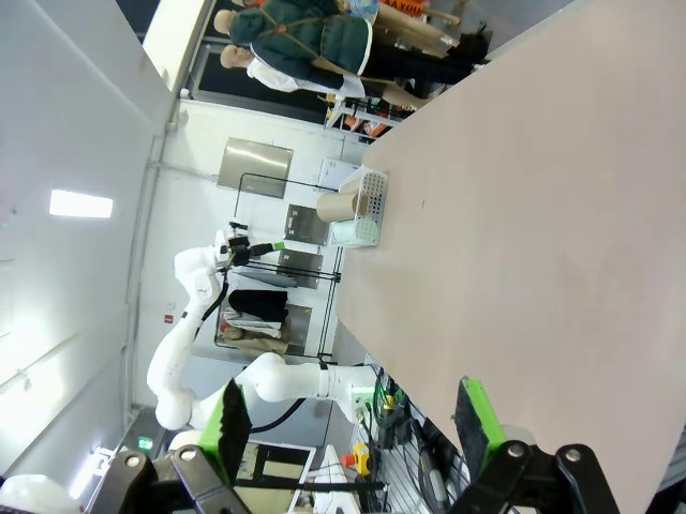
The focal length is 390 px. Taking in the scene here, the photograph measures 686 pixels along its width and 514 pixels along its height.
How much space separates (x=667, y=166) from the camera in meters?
0.24

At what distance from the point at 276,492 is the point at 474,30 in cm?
299.5

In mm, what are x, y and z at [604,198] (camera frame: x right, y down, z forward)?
(255, -72, 319)

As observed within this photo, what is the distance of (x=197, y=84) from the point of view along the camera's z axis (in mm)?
4005

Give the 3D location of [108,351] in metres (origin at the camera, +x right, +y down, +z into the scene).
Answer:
(-2.288, 0.775, 3.256)

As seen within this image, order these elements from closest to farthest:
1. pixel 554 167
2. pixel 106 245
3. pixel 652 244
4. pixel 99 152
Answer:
1. pixel 652 244
2. pixel 554 167
3. pixel 99 152
4. pixel 106 245

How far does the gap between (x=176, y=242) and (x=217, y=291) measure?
3274 millimetres

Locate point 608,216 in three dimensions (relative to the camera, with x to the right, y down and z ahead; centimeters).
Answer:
(25.3, -5.3, 31.2)

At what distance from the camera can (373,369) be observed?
1.22 meters

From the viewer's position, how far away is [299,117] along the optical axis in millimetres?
4308

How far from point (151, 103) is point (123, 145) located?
2.089ft

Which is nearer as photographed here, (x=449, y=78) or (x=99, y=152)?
(x=449, y=78)

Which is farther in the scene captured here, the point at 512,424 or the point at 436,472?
the point at 436,472

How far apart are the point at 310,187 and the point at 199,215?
1287mm

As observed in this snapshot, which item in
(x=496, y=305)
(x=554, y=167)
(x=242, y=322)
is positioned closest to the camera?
(x=554, y=167)

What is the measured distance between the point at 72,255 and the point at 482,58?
3.15 m

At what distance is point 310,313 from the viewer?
4.45 m

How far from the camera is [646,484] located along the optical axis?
20.9 cm

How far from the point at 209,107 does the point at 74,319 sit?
9.204ft

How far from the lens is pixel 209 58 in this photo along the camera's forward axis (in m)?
4.03

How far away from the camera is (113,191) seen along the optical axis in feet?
9.61

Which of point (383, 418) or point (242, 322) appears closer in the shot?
point (383, 418)

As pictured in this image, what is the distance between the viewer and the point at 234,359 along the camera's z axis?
4.13m
